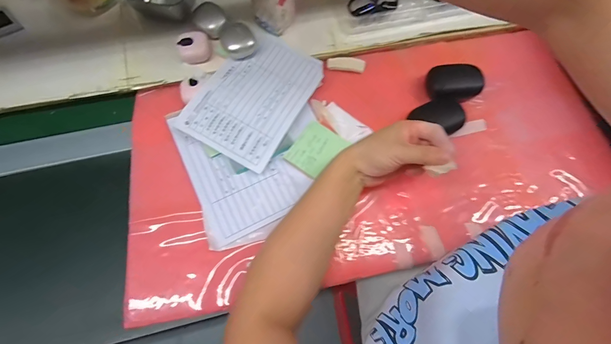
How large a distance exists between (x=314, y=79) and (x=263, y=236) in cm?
25.3

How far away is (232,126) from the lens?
40.6cm

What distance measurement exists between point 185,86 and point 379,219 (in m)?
0.344

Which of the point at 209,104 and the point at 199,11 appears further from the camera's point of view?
the point at 199,11

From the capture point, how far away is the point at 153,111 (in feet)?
1.458

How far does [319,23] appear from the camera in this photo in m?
0.492

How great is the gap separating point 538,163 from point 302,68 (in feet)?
1.270

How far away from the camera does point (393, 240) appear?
379 millimetres

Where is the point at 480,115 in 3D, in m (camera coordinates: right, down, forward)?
(0.282, -0.091, 0.461)

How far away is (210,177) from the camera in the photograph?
1.319 ft

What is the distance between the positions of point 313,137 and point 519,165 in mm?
310

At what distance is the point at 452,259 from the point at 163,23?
52.2 cm

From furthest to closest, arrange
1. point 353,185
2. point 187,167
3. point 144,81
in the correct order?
point 144,81 → point 187,167 → point 353,185

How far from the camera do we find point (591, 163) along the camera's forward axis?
424 millimetres

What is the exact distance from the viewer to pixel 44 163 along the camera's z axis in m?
0.417

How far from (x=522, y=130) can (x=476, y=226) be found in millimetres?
181

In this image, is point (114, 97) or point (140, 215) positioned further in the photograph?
point (114, 97)

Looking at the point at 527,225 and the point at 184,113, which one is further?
the point at 184,113

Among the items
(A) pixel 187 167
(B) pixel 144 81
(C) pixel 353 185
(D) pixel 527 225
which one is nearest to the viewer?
(D) pixel 527 225

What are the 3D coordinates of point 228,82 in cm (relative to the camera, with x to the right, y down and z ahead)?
(-11.5, -13.4, 43.1)

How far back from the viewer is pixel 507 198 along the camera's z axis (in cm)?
41.1

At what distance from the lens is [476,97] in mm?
476

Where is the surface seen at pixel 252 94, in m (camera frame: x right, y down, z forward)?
(-0.078, -0.115, 0.424)
